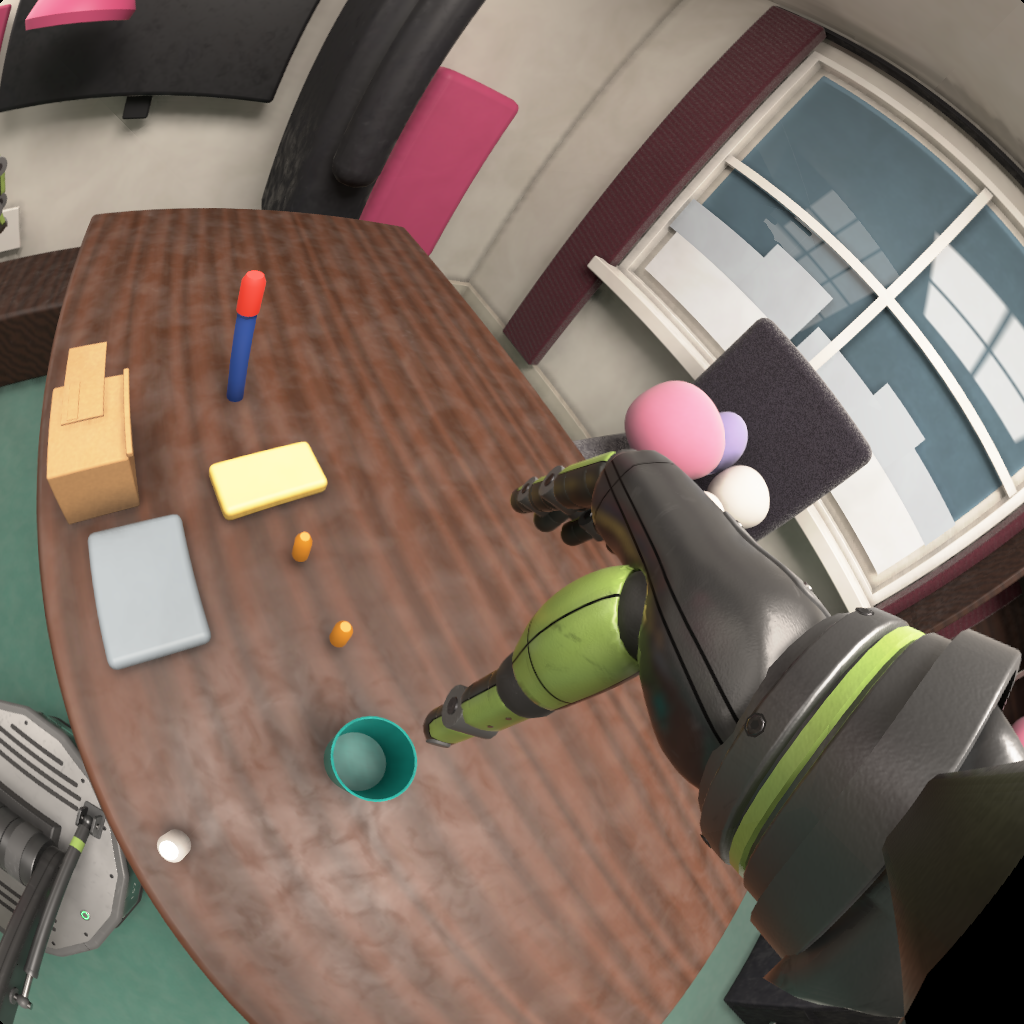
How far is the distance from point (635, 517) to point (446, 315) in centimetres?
87.3

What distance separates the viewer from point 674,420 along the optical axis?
0.988 metres

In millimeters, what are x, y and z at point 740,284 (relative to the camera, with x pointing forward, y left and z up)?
(1463, -948, 943)

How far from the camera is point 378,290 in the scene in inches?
30.71

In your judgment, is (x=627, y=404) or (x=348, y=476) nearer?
(x=348, y=476)

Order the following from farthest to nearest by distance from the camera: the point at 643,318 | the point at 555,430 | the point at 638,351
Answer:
the point at 638,351 → the point at 643,318 → the point at 555,430

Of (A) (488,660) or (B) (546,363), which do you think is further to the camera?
(B) (546,363)

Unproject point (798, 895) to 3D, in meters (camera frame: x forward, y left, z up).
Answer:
(0.032, -0.037, -0.050)

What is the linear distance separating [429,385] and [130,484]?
487mm

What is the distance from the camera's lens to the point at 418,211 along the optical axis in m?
1.645

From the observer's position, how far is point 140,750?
0.233 metres

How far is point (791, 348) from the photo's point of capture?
1057 mm

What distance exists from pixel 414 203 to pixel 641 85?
138.7cm

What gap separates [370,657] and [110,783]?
29.5cm

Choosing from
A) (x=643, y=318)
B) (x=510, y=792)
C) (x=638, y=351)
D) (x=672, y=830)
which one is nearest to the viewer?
(x=510, y=792)

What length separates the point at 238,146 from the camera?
1.054 m

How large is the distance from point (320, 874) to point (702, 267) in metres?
2.124

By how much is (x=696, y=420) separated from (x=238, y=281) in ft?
3.352

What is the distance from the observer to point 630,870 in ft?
1.300

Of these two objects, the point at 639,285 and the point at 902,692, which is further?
the point at 639,285

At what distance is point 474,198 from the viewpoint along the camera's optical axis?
6.491 feet

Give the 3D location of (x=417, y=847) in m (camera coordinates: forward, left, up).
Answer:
(0.318, 0.089, -0.315)

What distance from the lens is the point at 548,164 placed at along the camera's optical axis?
192.8 centimetres
